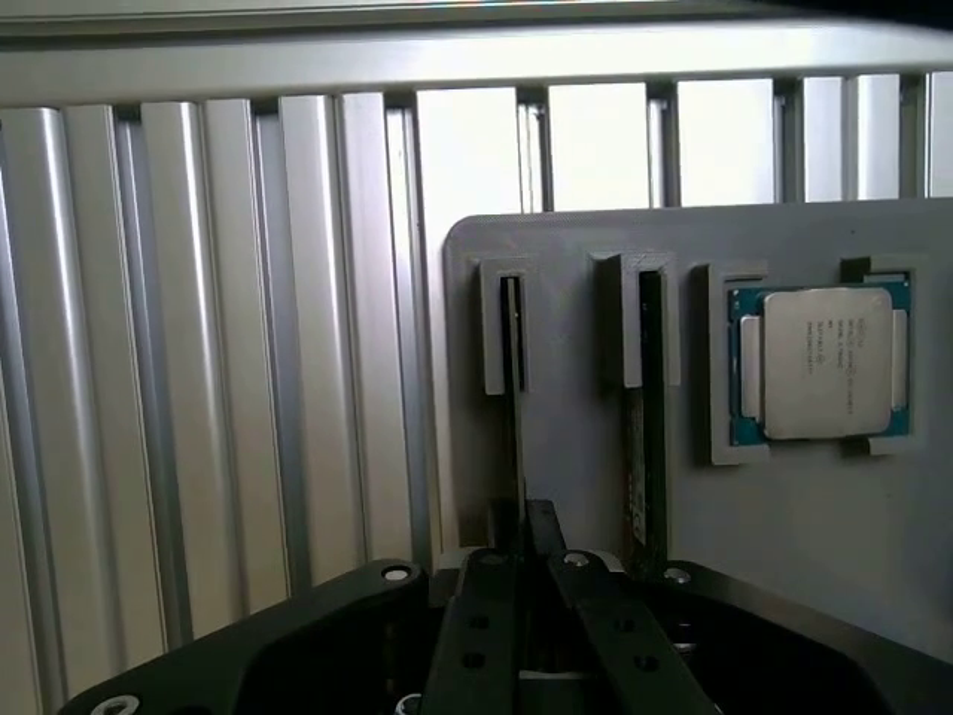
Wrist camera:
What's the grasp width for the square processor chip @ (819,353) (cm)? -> Best guess: 5.1 cm.
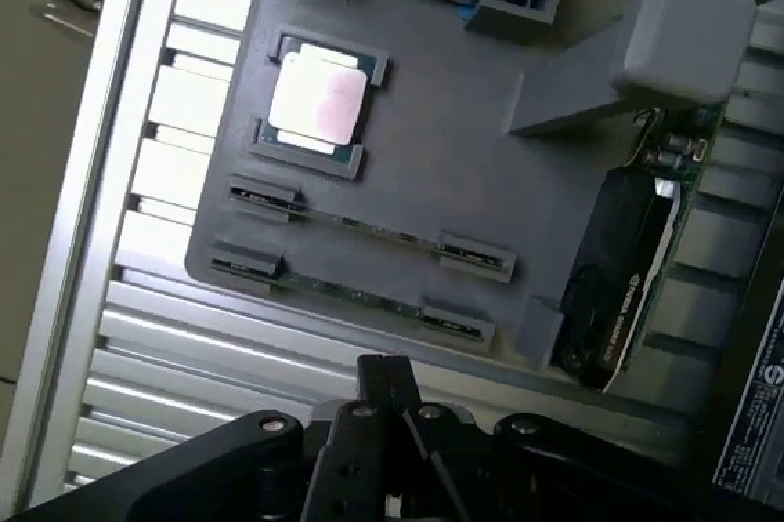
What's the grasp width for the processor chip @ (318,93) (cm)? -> Best guess: 4.2 cm.
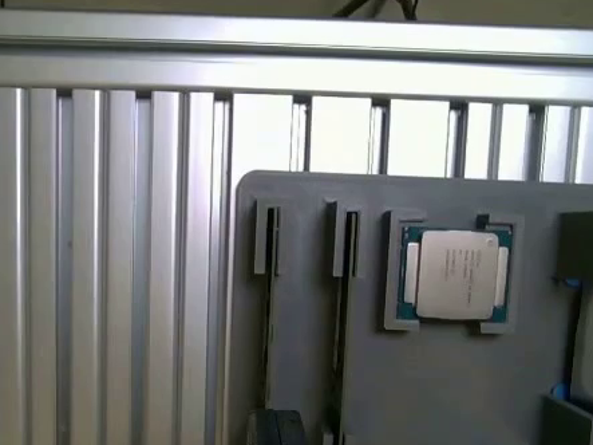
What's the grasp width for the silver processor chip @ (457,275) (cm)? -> Best guess: 3.8 cm.
